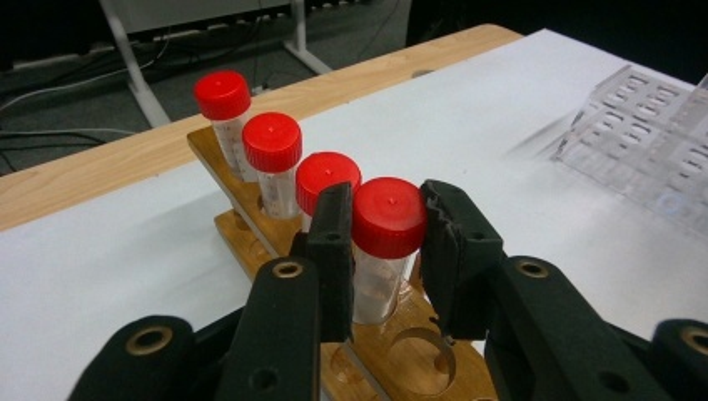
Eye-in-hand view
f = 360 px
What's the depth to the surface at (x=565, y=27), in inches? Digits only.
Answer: 41.3
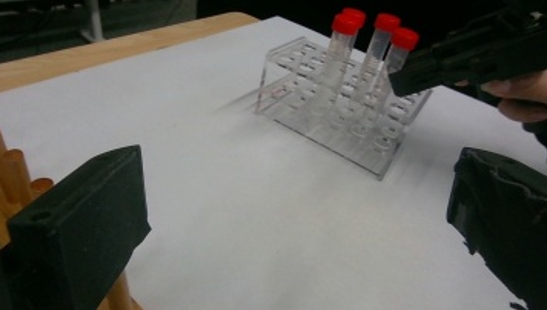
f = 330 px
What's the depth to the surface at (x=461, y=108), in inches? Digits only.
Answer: 19.0
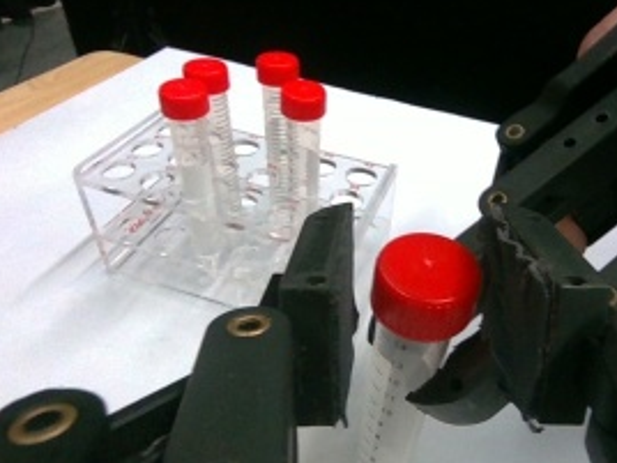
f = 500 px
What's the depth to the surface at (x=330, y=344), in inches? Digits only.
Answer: 3.0
